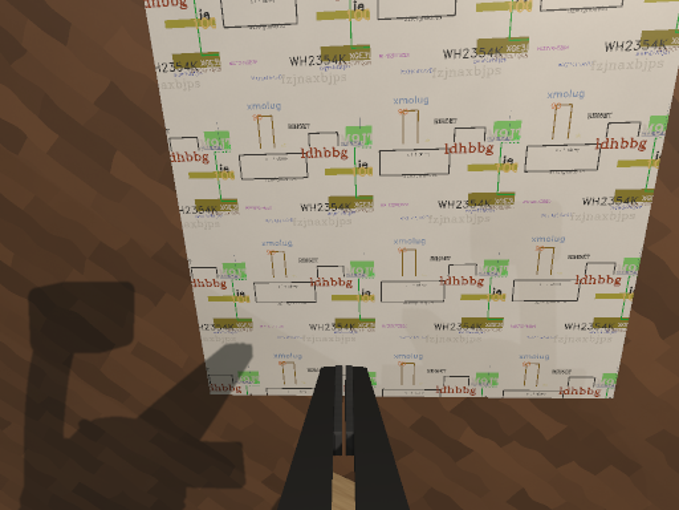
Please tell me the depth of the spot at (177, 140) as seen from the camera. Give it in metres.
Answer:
Around 0.215 m
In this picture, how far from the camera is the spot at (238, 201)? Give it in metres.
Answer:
Around 0.223 m
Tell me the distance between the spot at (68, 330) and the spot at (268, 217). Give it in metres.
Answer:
Around 0.128 m
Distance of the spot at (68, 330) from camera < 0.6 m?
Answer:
Yes
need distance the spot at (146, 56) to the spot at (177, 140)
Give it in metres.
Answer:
Around 0.035 m
